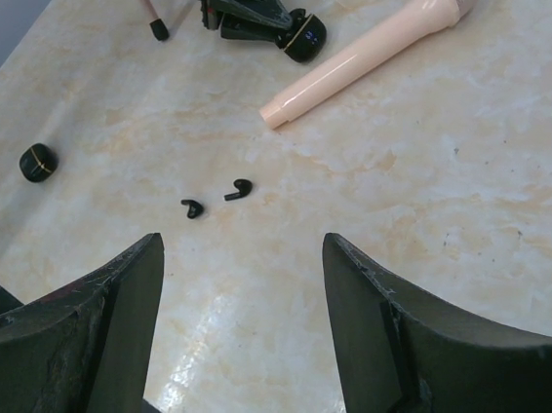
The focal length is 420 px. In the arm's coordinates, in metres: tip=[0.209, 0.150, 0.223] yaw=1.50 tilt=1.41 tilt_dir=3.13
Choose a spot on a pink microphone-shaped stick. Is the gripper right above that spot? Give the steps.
Pink microphone-shaped stick: pixel (434, 11)
Where the gripper would land: (350, 340)
Gap right in the image ≈ 0.118 m
Gap up in the image ≈ 0.272 m
Image right, in the arm's axes = (cos(yaw), sin(yaw)) = (cos(1.50), sin(1.50)) = (0.071, 0.997)
Image up, in the arm's axes = (-sin(yaw), cos(yaw)) = (-0.997, 0.071)
Move = gap right * image right + gap up * image up = 0.118 * (0.071, 0.997) + 0.272 * (-0.997, 0.071) = (-0.263, 0.137) m
Target = tip + move = (0.209, 0.150) + (-0.263, 0.137) = (-0.054, 0.287) m
Distance to move = sqrt((-0.263)^2 + 0.137^2) = 0.297 m
Lined up (within 0.02 m)? 0.297 >= 0.02, so no
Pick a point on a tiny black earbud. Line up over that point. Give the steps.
Tiny black earbud: pixel (241, 183)
Where the gripper would land: (350, 340)
Gap right in the image ≈ -0.085 m
Gap up in the image ≈ 0.148 m
Image right, in the arm's axes = (cos(yaw), sin(yaw)) = (cos(1.50), sin(1.50)) = (0.071, 0.997)
Image up, in the arm's axes = (-sin(yaw), cos(yaw)) = (-0.997, 0.071)
Move = gap right * image right + gap up * image up = -0.085 * (0.071, 0.997) + 0.148 * (-0.997, 0.071) = (-0.154, -0.074) m
Target = tip + move = (0.209, 0.150) + (-0.154, -0.074) = (0.055, 0.076) m
Distance to move = sqrt((-0.154)^2 + (-0.074)^2) = 0.171 m
Lined up before moving (within 0.02 m)? 0.171 >= 0.02, so no
